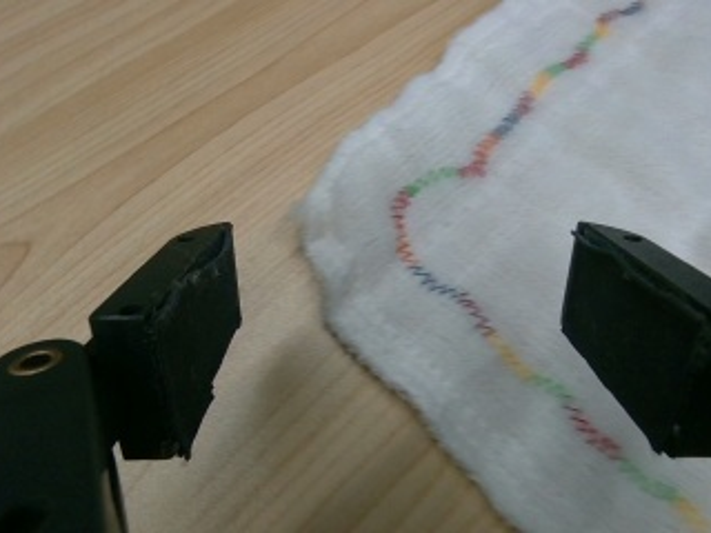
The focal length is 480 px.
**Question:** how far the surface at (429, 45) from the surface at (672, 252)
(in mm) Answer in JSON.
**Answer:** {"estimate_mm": 99}

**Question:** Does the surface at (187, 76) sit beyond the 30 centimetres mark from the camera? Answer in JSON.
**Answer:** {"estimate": false}

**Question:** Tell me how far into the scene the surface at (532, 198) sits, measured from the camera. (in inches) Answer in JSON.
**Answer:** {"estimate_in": 5.3}

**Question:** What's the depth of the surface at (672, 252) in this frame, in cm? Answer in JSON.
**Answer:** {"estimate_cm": 12.6}

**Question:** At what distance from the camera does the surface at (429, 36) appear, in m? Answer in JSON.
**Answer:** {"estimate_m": 0.163}

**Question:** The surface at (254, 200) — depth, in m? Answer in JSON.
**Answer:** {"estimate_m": 0.136}

